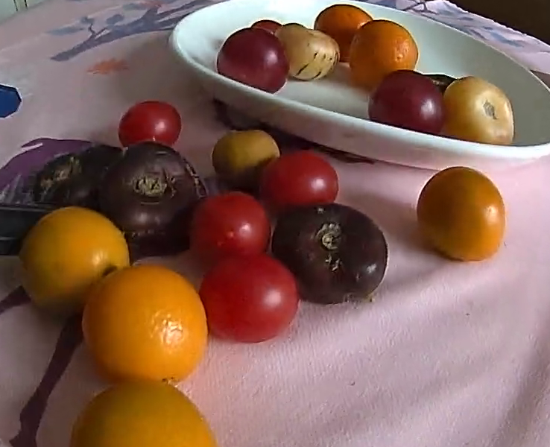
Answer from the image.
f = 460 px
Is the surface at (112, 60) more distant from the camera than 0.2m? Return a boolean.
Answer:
true
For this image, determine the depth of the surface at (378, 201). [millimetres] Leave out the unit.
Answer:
207
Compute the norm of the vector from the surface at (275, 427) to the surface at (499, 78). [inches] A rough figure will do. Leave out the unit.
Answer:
12
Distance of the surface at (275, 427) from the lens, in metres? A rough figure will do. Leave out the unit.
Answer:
0.12
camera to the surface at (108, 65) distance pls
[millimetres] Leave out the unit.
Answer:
318
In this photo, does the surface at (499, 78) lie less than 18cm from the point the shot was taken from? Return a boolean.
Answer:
false
